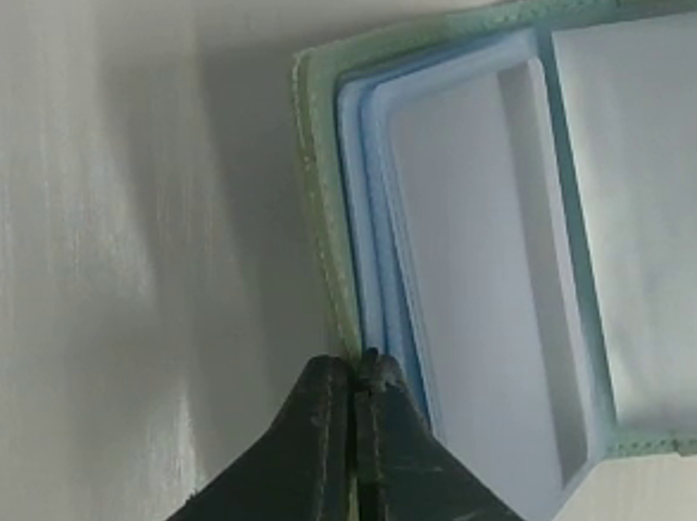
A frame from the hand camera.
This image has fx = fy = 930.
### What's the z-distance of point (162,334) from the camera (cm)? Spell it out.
Sixteen centimetres.

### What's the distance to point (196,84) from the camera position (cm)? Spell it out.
Sixteen centimetres.

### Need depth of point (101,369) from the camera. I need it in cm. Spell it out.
Sixteen centimetres.

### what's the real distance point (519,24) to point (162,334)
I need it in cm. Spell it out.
Nine centimetres.

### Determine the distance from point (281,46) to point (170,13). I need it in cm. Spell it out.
Two centimetres.

